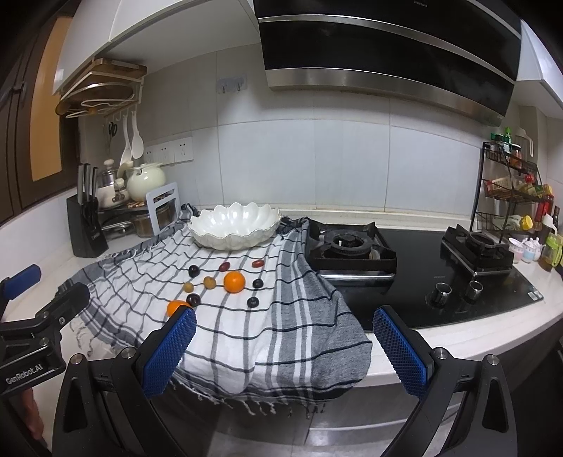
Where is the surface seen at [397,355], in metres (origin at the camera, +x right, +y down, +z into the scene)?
(0.052, 0.053, 0.080)

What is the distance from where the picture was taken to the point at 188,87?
591mm

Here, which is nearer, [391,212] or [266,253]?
[266,253]

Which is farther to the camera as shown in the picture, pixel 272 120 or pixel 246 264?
pixel 272 120

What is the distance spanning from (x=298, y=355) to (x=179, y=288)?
29.5 cm

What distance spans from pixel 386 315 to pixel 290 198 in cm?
67.8

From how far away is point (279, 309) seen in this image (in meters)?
0.36

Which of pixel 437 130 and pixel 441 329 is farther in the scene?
pixel 437 130

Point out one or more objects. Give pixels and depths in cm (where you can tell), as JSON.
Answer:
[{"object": "spice rack", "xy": [510, 190]}, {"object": "white scalloped bowl", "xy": [235, 225], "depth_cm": 71.8}, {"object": "dark plum", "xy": [193, 270], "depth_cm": 46.2}, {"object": "checked cloth", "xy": [246, 337], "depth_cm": 31.4}]

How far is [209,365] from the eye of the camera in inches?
10.47

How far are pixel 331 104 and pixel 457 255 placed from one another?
60.6 centimetres

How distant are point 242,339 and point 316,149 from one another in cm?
60.0

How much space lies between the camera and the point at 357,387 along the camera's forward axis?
0.28m

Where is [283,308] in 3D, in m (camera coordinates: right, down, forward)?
(-0.002, 0.116, 0.364)

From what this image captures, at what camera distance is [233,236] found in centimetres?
51.0

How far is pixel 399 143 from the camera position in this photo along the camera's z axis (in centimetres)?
61.0

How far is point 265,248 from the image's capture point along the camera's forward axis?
0.59 m

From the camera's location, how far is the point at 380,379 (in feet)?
0.79
